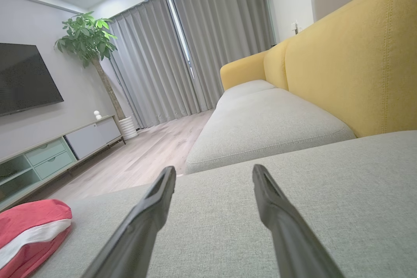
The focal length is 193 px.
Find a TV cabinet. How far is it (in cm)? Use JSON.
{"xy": [39, 156], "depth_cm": 184.9}
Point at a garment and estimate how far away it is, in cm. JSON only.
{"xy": [12, 234], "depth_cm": 31.5}
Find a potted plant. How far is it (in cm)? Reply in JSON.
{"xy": [90, 39], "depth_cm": 272.2}
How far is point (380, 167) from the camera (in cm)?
29.4
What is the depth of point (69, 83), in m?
2.69
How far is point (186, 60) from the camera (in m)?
3.48
